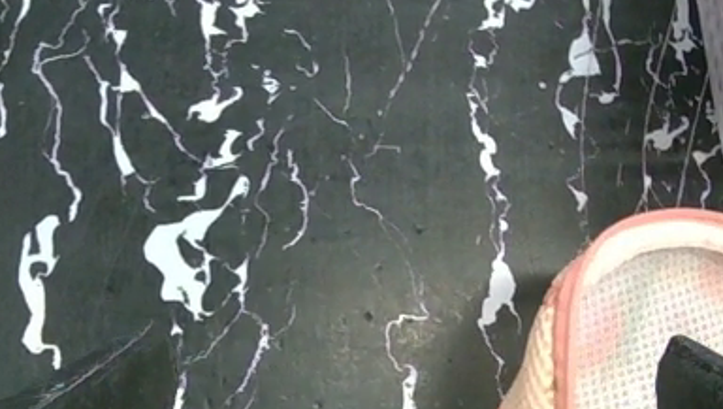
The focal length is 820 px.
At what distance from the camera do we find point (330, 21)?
0.35 metres

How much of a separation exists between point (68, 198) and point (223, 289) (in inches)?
2.72

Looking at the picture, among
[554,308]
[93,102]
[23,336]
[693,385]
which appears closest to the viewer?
[693,385]

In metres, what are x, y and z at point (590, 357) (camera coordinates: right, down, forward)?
(0.072, 0.048, 0.247)

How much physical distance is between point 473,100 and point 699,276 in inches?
4.93

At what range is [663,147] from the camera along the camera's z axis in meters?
0.34

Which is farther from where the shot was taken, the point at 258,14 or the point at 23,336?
the point at 258,14

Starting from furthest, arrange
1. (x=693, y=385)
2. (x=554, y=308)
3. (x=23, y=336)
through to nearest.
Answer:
1. (x=23, y=336)
2. (x=554, y=308)
3. (x=693, y=385)

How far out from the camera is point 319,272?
32.0 centimetres

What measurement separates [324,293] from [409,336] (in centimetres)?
3.7

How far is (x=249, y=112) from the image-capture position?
0.34 m

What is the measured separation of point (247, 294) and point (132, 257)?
0.151ft

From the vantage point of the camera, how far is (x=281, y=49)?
1.123 feet

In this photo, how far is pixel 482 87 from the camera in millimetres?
343

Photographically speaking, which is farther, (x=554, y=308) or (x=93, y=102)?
(x=93, y=102)

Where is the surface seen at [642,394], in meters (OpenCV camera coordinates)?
(0.091, 0.061, 0.254)

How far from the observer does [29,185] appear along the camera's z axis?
0.32 metres

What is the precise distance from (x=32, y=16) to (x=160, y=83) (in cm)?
5.8

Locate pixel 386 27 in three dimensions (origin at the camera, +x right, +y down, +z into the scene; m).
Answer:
(0.011, -0.074, 0.347)

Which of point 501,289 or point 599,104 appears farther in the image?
point 599,104

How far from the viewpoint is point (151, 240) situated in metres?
0.32

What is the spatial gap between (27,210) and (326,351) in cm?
12.7

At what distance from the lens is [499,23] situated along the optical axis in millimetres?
350
